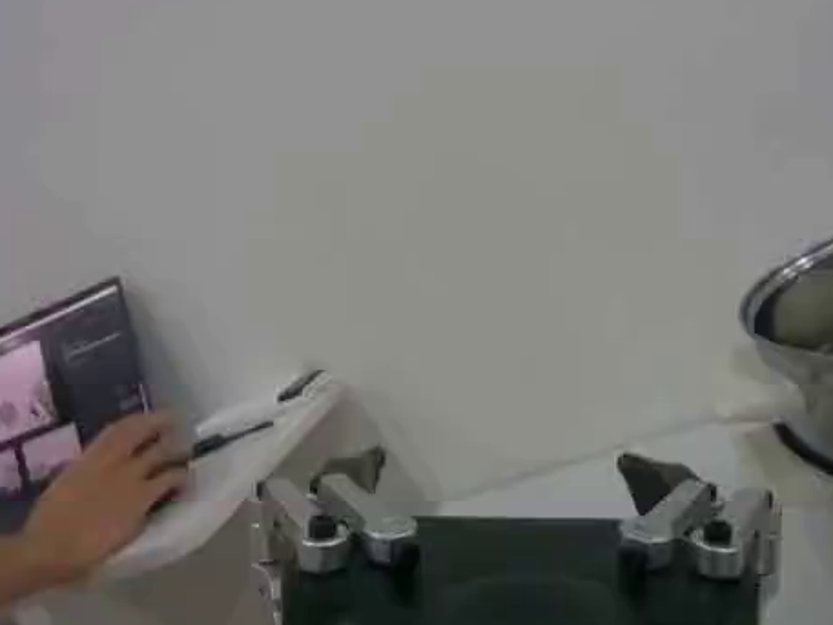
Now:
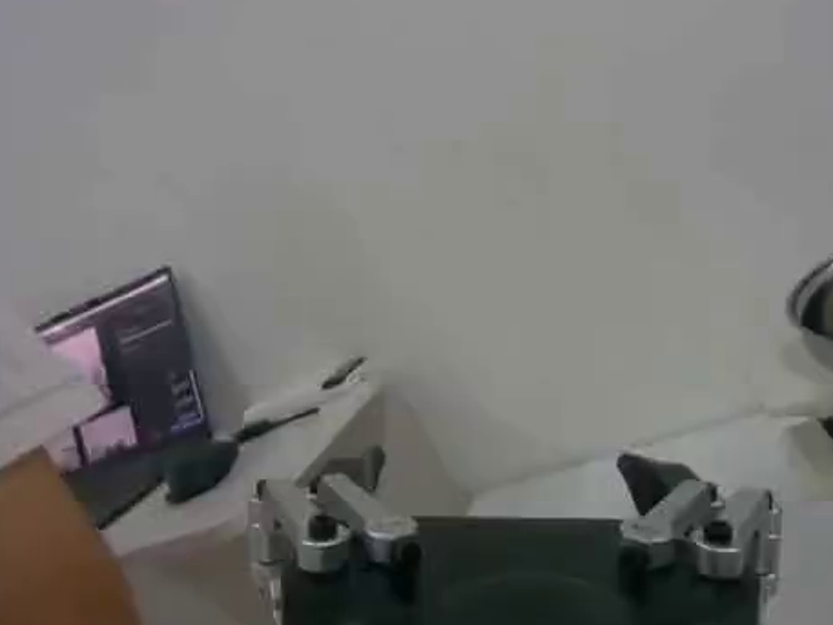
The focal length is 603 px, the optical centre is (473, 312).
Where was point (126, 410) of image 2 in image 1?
[71, 428]
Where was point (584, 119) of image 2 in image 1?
[542, 127]
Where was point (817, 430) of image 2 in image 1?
[771, 436]
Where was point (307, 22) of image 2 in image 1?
[260, 27]
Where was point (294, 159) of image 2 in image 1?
[248, 166]
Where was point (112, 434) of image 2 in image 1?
[55, 453]
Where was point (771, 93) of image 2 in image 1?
[725, 103]
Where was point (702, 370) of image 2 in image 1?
[662, 377]
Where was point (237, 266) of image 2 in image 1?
[190, 276]
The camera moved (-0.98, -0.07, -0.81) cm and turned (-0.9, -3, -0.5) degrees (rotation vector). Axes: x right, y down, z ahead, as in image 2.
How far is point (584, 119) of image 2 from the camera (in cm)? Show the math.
Same point in image 1: (542, 127)
Lens distortion: small
Without the rotation = (542, 127) rotated by (0.9, 3, 0.5) degrees = (576, 116)
Parallax in x = 576 - 584 = -8 px, too small to triangulate
Depth by eye ≈ 68.3 cm
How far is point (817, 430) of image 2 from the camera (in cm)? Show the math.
Same point in image 1: (771, 436)
Lens distortion: small
Without the rotation = (771, 436) rotated by (0.9, 3, 0.5) degrees = (809, 432)
Parallax in x = 809 - 817 = -8 px, too small to triangulate
Depth by eye ≈ 38.1 cm
